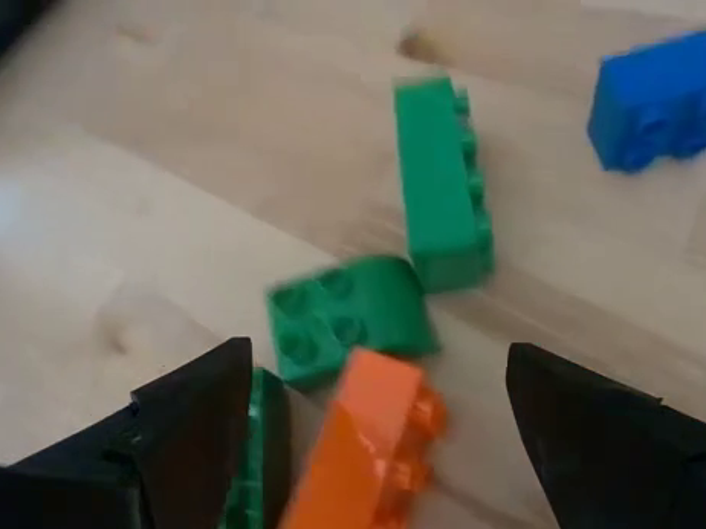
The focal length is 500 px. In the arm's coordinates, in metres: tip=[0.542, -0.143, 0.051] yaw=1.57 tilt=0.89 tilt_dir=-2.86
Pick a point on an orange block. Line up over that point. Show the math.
Orange block: pixel (364, 459)
Spot straight below the gripper: (401, 384)
Offset right in the picture ≈ -0.010 m
Offset up in the picture ≈ -0.018 m
Picture right, in the arm's axes = (cos(yaw), sin(yaw)) = (cos(1.57), sin(1.57)) = (0.001, 1.000)
Picture up, in the arm's axes = (-sin(yaw), cos(yaw)) = (-1.000, 0.001)
Move = offset right · picture right + offset up · picture up = -0.010 · (0.001, 1.000) + (-0.018) · (-1.000, 0.001) = (0.018, -0.010) m
Target = tip + move = (0.542, -0.143) + (0.018, -0.010) = (0.560, -0.153) m
Length of the move = √(0.018² + (-0.010)²) = 0.021 m
Lined up before moving (within 0.02 m)? 0.021 ≥ 0.02, so no
